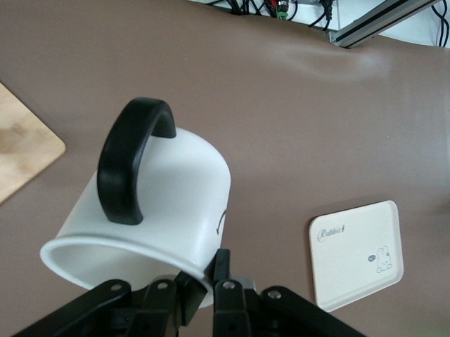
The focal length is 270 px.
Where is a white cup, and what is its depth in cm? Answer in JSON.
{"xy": [181, 182], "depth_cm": 14.9}
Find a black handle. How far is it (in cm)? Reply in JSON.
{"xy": [144, 117], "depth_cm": 11.9}
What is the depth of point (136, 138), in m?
0.112
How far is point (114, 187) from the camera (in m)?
0.109
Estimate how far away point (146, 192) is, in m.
0.136
